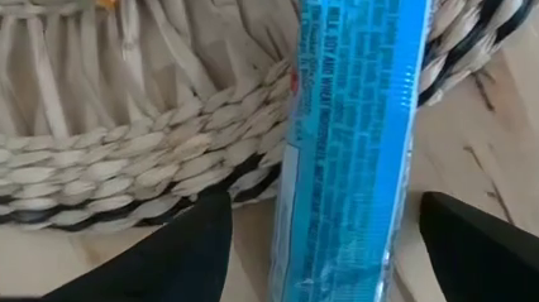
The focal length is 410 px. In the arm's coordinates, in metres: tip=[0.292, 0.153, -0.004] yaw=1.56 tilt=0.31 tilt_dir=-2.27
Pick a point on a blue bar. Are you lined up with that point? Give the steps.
Blue bar: pixel (348, 137)
Spot straight below the gripper: (330, 207)
Gap right in the picture ≈ 0.007 m
Gap up in the picture ≈ 0.022 m
Picture right, in the arm's axes = (cos(yaw), sin(yaw)) = (cos(1.56), sin(1.56)) = (0.011, 1.000)
Picture up, in the arm's axes = (-sin(yaw), cos(yaw)) = (-1.000, 0.011)
Move = gap right * picture right + gap up * picture up = 0.007 * (0.011, 1.000) + 0.022 * (-1.000, 0.011) = (-0.022, 0.007) m
Target = tip + move = (0.292, 0.153) + (-0.022, 0.007) = (0.270, 0.160) m
Distance to move = sqrt((-0.022)^2 + 0.007^2) = 0.023 m
Lined up (within 0.02 m)? 0.023 >= 0.02, so no
